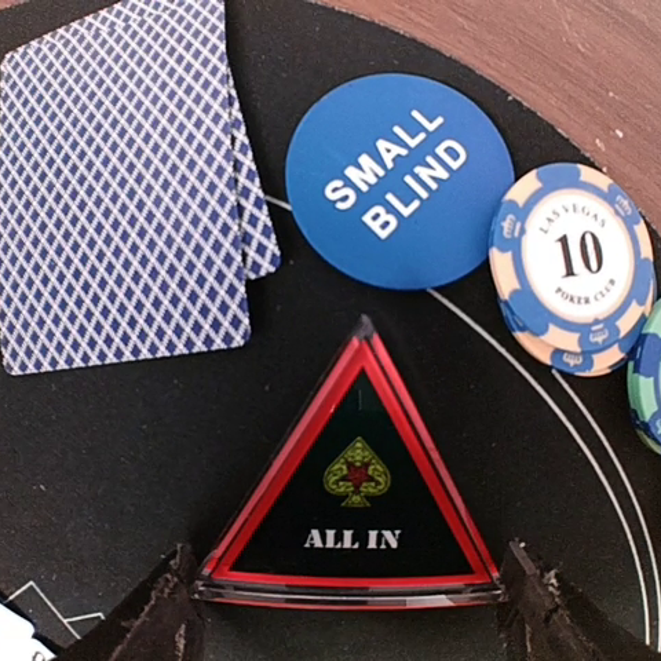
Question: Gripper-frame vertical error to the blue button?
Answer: The TCP, moving up or down in the tool frame to center on the blue button, needs to go 3 in up.

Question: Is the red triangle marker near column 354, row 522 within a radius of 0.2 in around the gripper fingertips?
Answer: Nope

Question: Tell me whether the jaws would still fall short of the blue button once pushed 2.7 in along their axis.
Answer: Nope

